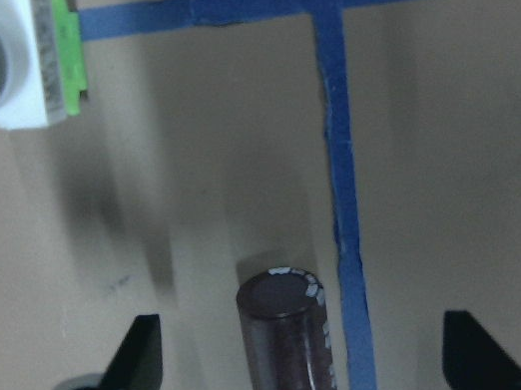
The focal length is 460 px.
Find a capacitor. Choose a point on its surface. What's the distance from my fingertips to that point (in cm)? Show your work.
Where the fingertips would meet: pixel (297, 322), depth ≈ 16.0 cm
Capacitor: pixel (282, 300), depth ≈ 15.2 cm
Ahead = object depth - fingertip depth = 15.2 - 16.0 = -0.8 cm
Right of the fingertips ≈ -0.6 cm
Down from the fingertips ≈ -1.1 cm
Straight-line distance = √(ahead² + right² + down²) = √((-0.8)² + (-0.6)² + (-1.1)²) = 1.5 cm
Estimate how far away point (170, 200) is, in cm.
16.2
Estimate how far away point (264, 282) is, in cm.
16.2
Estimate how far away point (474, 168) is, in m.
0.16
